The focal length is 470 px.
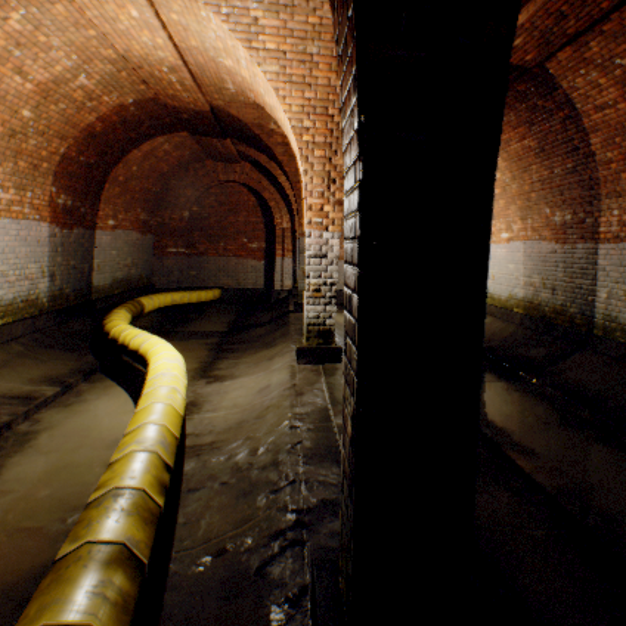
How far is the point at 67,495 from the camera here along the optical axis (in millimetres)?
4320

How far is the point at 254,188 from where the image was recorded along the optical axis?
15888 mm

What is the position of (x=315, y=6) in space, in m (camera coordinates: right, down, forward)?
(0.02, -3.32, 4.79)

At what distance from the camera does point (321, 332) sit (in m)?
6.66

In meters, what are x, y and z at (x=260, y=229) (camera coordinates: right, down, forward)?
(-1.75, -3.00, 16.66)

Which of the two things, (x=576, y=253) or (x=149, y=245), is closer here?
(x=576, y=253)

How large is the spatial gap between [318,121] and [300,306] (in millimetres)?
6036

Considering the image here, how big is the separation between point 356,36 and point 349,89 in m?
0.24

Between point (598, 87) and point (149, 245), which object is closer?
point (598, 87)

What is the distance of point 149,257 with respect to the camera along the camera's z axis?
15.7 meters

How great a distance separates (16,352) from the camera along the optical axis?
781 cm

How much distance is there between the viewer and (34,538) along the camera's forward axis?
3.75 m

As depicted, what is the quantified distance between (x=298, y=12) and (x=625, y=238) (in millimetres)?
5827

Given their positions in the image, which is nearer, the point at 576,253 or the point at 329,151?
the point at 329,151

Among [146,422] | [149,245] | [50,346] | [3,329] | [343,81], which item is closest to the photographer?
[343,81]

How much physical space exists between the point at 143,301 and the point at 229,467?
27.2 ft

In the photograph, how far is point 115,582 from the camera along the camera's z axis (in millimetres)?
2176

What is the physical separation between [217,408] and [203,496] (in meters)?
2.07

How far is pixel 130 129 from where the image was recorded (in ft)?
33.6

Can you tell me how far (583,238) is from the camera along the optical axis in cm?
783

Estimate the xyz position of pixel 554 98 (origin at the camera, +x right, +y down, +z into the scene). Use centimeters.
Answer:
(385, -343, 675)

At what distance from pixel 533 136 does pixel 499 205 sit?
3004 millimetres

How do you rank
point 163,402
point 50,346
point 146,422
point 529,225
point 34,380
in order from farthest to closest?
point 529,225 > point 50,346 > point 34,380 > point 163,402 > point 146,422
